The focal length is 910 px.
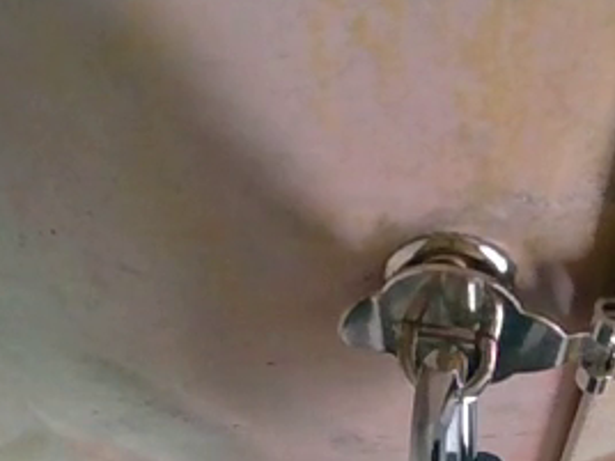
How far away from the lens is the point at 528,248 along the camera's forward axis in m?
0.085

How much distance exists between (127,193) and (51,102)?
13mm

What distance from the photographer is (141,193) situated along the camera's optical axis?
0.323 feet

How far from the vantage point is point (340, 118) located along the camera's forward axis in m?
0.080

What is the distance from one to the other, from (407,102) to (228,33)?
16mm

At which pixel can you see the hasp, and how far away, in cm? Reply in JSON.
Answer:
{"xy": [450, 310], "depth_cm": 8.6}

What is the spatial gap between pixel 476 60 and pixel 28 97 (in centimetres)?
4.5

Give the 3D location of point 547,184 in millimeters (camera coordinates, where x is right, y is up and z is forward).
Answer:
(21, 4, 78)

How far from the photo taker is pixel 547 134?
2.89 inches

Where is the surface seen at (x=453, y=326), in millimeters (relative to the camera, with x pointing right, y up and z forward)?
(14, -9, 87)

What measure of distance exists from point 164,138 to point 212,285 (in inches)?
0.97

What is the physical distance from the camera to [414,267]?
0.282 ft

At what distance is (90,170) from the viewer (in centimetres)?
9.8

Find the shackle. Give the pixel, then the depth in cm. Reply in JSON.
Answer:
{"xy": [439, 423], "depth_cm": 8.2}

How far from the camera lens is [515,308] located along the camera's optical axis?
8.6 cm

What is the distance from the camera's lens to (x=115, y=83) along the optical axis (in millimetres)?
86
